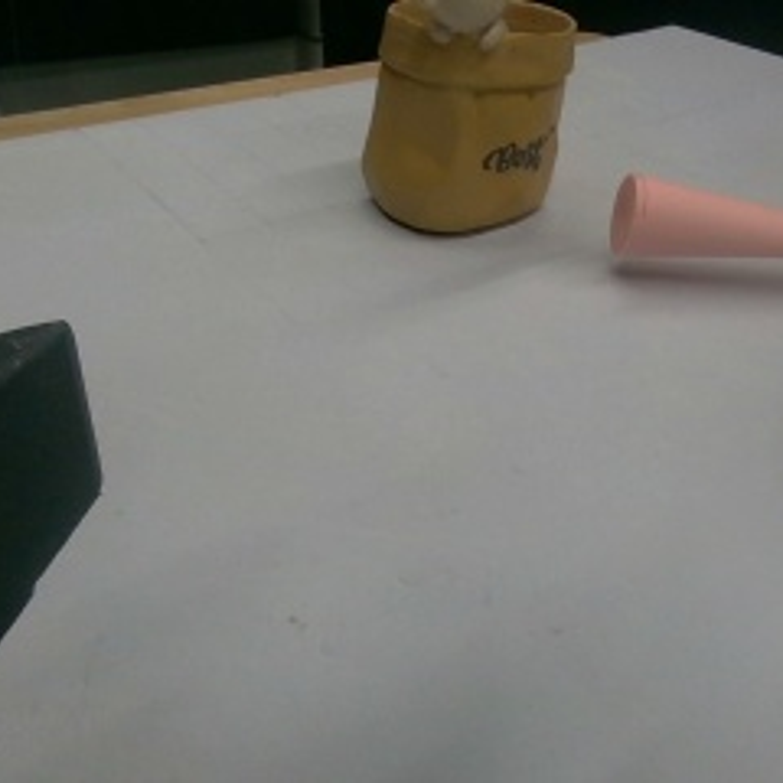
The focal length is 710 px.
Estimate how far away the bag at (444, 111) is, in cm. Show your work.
Actual size ≈ 7.3 cm
Opposite edges: (377, 102), (555, 128)
Size in pixels = √((555 - 377)² + (128 - 102)²) = 180 px
Depth = focal length · actual size / size in pixels = 710 · 7.3 / 180 = 28.8 cm
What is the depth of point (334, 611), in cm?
15.6
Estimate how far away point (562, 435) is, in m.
0.205
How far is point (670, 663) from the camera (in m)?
0.150
